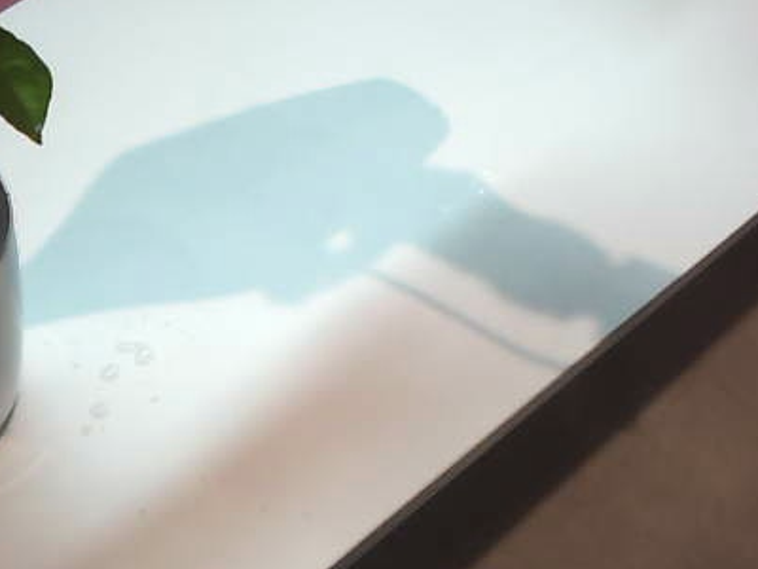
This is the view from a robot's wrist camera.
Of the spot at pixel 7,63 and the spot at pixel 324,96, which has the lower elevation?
the spot at pixel 324,96
